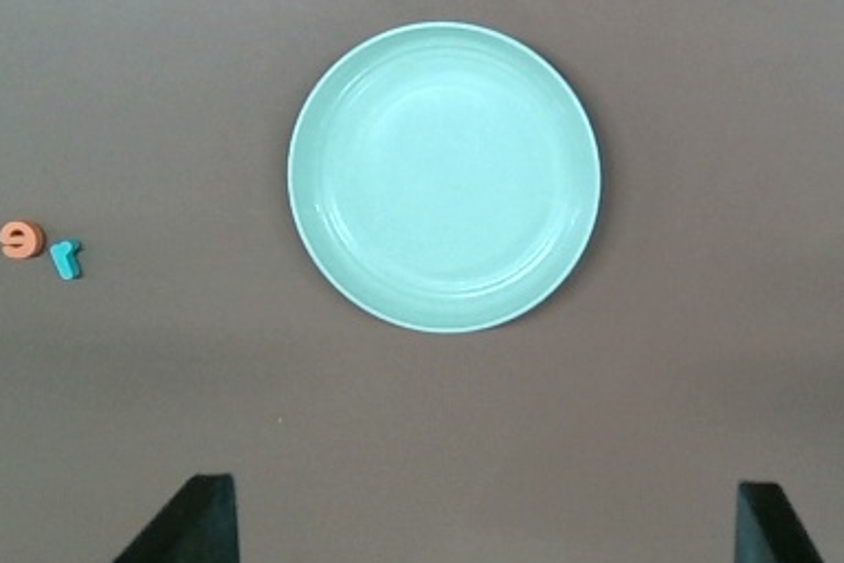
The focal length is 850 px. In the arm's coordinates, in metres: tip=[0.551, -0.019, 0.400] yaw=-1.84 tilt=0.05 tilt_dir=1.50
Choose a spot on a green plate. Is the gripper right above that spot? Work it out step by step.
Green plate: at (445, 152)
Going straight down, the gripper lands at: (556, 206)
Error right in the picture ≈ -0.072 m
Error up in the picture ≈ 0.036 m
Picture right, in the arm's axes = (cos(yaw), sin(yaw)) = (cos(-1.84), sin(-1.84)) = (-0.266, -0.964)
Picture up, in the arm's axes = (-sin(yaw), cos(yaw)) = (0.964, -0.266)
Move = error right × picture right + error up × picture up = -0.072 × (-0.266, -0.964) + 0.036 × (0.964, -0.266) = (0.054, 0.060) m
Goal = tip + move = (0.551, -0.019) + (0.054, 0.060) = (0.605, 0.041) m
Distance to move = √(0.054² + 0.060²) = 0.081 m
Lined up (within 0.02 m)? 0.081 ≥ 0.02, so no
